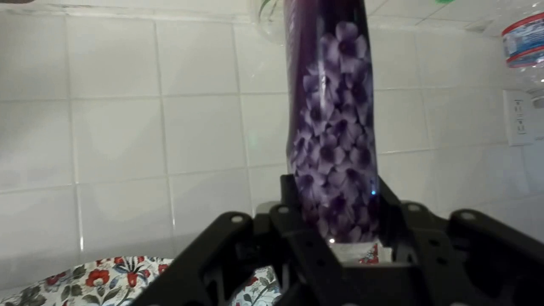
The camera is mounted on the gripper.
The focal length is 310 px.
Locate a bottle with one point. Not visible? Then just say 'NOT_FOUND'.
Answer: (333,106)
